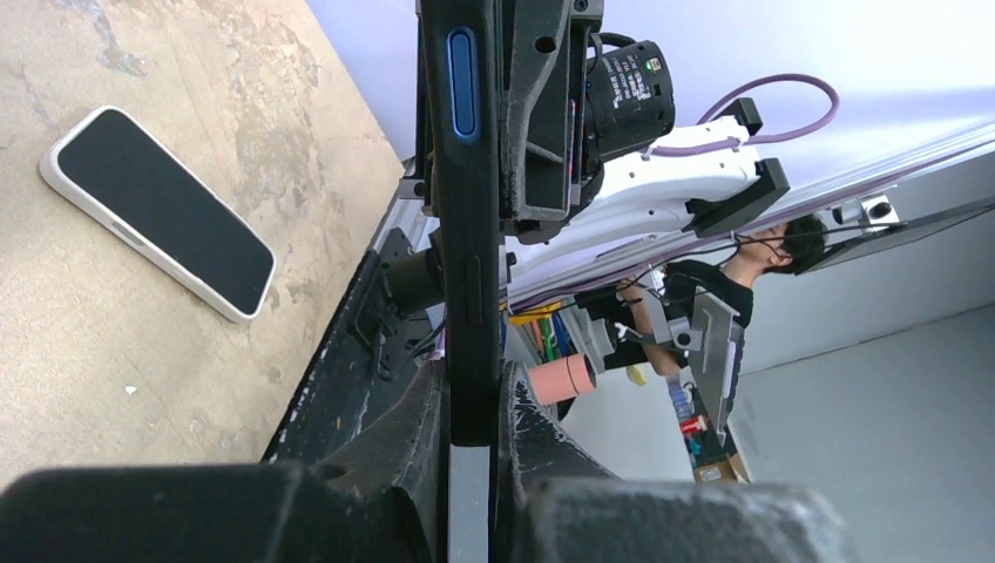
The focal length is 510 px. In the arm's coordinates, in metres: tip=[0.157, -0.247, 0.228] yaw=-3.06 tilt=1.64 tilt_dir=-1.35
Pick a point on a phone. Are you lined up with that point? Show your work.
Phone: at (108, 167)
Where the gripper would land, going straight down: (5, 535)
Gap right in the image ≈ -0.086 m, ignoring height (the point only appears right of the landing spot because of the viewpoint)
Gap up in the image ≈ 0.173 m
Image right, in the arm's axes = (cos(yaw), sin(yaw)) = (cos(-3.06), sin(-3.06)) = (-0.997, -0.082)
Image up, in the arm's axes = (-sin(yaw), cos(yaw)) = (0.082, -0.997)
Move = gap right · image right + gap up · image up = -0.086 · (-0.997, -0.082) + 0.173 · (0.082, -0.997) = (0.100, -0.165) m
Target = tip + move = (0.157, -0.247) + (0.100, -0.165) = (0.257, -0.412) m
Length of the move = √(0.100² + (-0.165)²) = 0.193 m
Lined up (within 0.02 m)? 0.193 ≥ 0.02, so no
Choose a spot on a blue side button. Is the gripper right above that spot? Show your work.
Blue side button: at (461, 41)
Where the gripper would land, going straight down: (5, 535)
Gap right in the image ≈ -0.081 m, ignoring height (the point only appears right of the landing spot because of the viewpoint)
Gap up in the image ≈ -0.005 m, ignoring height (the point only appears above the landing spot because of the viewpoint)
Image right, in the arm's axes = (cos(yaw), sin(yaw)) = (cos(-3.06), sin(-3.06)) = (-0.997, -0.082)
Image up, in the arm's axes = (-sin(yaw), cos(yaw)) = (0.082, -0.997)
Move = gap right · image right + gap up · image up = -0.081 · (-0.997, -0.082) + (-0.005) · (0.082, -0.997) = (0.080, 0.012) m
Target = tip + move = (0.157, -0.247) + (0.080, 0.012) = (0.237, -0.235) m
Length of the move = √(0.080² + 0.012²) = 0.081 m
Lined up (within 0.02 m)? 0.081 ≥ 0.02, so no
